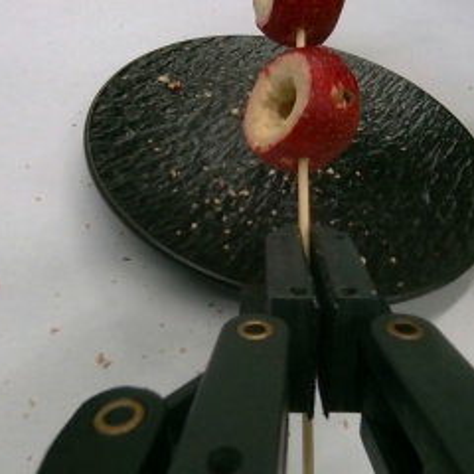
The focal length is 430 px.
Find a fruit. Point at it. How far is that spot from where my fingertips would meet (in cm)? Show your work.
Where the fingertips would meet: at (297, 265), depth ≈ 11.4 cm
Fruit: at (303, 105), depth ≈ 9.6 cm
Forward = object depth − fingertip depth = 9.6 − 11.4 = -1.8 cm
Right of the fingertips ≈ 0.0 cm
Down from the fingertips ≈ -3.7 cm
Straight-line distance = √(forward² + right² + down²) = √((-1.8)² + 0.0² + (-3.7)²) = 4.1 cm
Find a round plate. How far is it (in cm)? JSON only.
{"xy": [403, 192], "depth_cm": 22.2}
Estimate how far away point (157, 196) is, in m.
0.184
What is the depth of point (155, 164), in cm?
20.0
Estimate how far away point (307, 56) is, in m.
0.097
